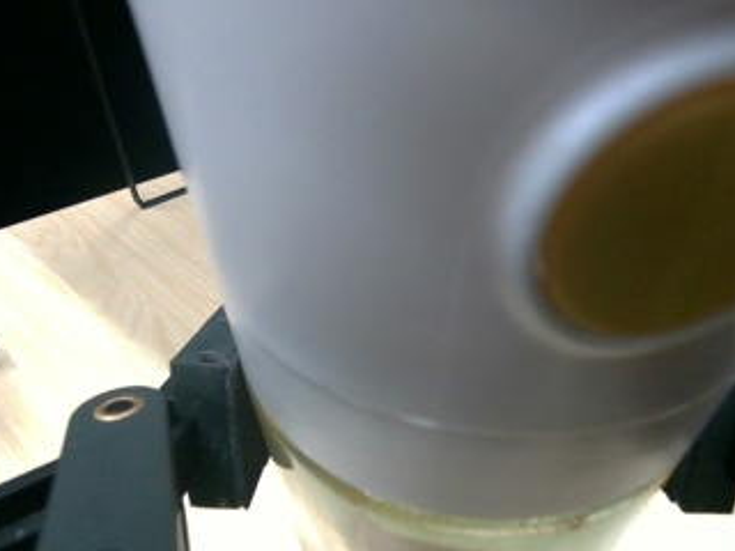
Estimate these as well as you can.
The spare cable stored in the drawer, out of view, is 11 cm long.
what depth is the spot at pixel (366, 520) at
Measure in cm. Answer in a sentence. The spot at pixel (366, 520) appears at a camera distance of 7.0 cm.
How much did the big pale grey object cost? Can't tell from the photo.
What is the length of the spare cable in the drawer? The spare cable is 11 cm long.
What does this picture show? A close-up of a pale grey, rounded container-like object with a brownish round patch, held between black gripper jaws above a light wood-grain surface.
